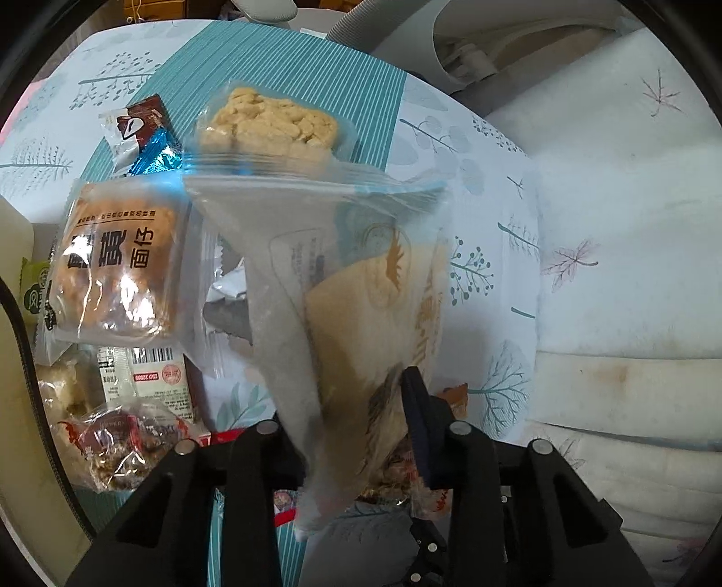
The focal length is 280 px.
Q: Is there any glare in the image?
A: Yes, bright reflections show on the shiny plastic packaging, especially on the left.
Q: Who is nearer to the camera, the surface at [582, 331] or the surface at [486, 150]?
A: surface at [582, 331]
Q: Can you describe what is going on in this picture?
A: A black two-fingered gripper is at a clear zip-top bag holding something tan, above a table with a teal and white plant-patterned cover. Several packaged foods lie around it, including a wrapped bread-like item with Chinese characters and a clear pack of light brown, lumpy food. A pale cushioned surface with leaf designs is on the right, and part of a light-coloured chair shows at the top.
